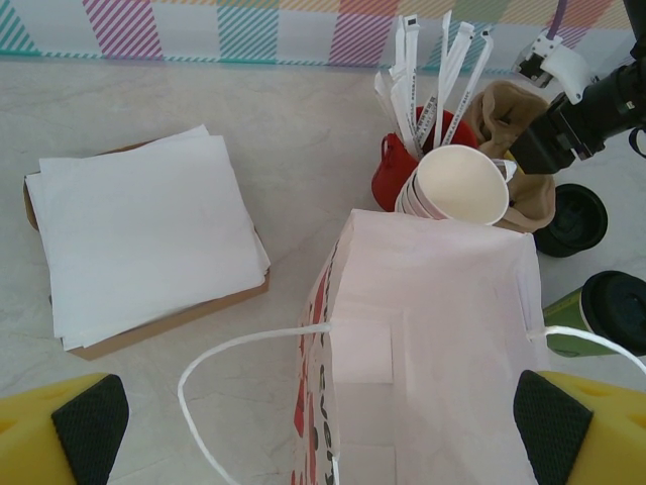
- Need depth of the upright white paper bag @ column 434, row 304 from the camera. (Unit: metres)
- roughly 0.348 m
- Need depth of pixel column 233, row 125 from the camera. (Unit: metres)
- roughly 0.565 m
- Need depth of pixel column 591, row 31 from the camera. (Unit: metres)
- roughly 0.671 m
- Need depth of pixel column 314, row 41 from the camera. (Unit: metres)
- roughly 0.622 m
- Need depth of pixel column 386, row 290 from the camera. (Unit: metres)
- roughly 0.380 m
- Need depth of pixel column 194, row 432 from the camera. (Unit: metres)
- roughly 0.399 m
